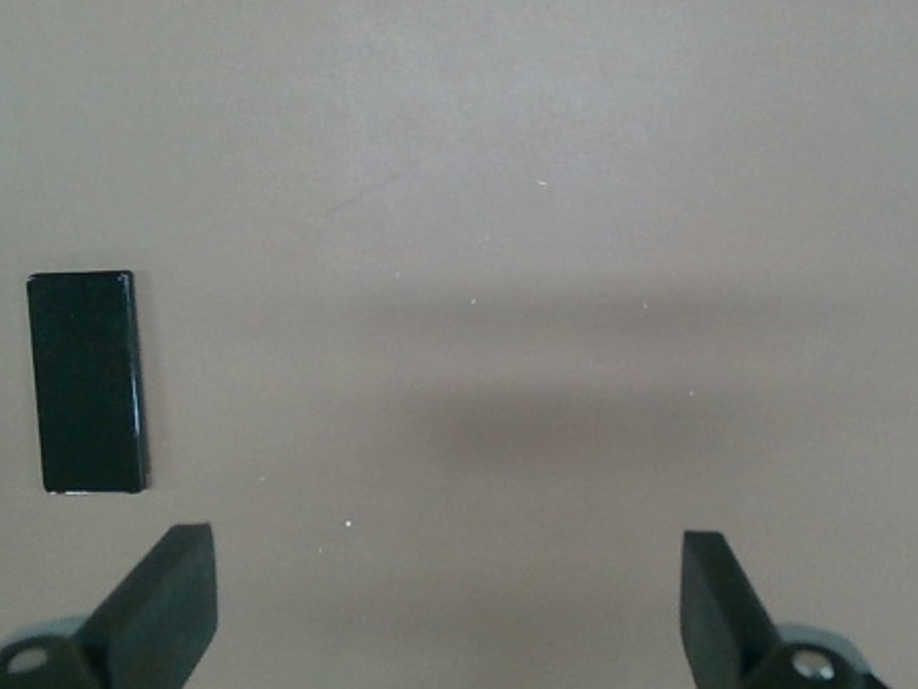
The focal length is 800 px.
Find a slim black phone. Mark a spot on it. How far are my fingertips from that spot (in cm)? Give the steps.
Where the fingertips would meet: pixel (457, 548), depth ~ 16.4 cm
Slim black phone: pixel (82, 312), depth ~ 54.6 cm
Forward = object depth - fingertip depth = 54.6 - 16.4 = 38.2 cm
Right of the fingertips ~ -28.4 cm
Down from the fingertips ~ -2.3 cm
Distance = sqrt(forward**2 + right**2 + down**2) = sqrt(38.2**2 + (-28.4)**2 + (-2.3)**2) = 47.7 cm
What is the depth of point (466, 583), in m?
0.567
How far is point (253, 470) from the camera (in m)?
0.563
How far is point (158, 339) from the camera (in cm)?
55.5
